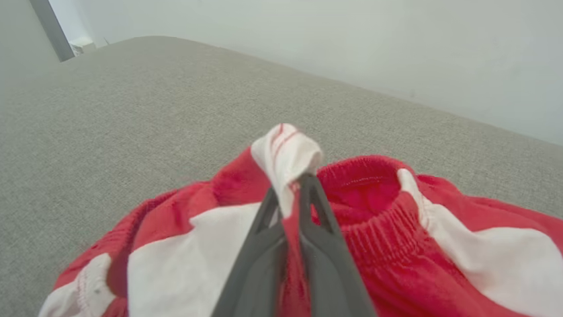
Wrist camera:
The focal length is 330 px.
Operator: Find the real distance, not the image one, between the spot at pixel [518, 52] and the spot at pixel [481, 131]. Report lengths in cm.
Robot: approximately 19.3 cm
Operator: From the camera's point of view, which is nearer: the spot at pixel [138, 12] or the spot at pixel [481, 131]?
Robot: the spot at pixel [481, 131]
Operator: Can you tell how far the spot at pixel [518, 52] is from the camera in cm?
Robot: approximately 37.2 cm
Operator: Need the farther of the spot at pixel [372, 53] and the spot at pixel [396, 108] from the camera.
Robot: the spot at pixel [372, 53]
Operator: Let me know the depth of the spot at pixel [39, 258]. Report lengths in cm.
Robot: approximately 20.9 cm
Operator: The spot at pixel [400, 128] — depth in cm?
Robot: approximately 26.8 cm
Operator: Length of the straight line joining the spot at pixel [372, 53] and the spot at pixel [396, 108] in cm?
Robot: approximately 22.8 cm
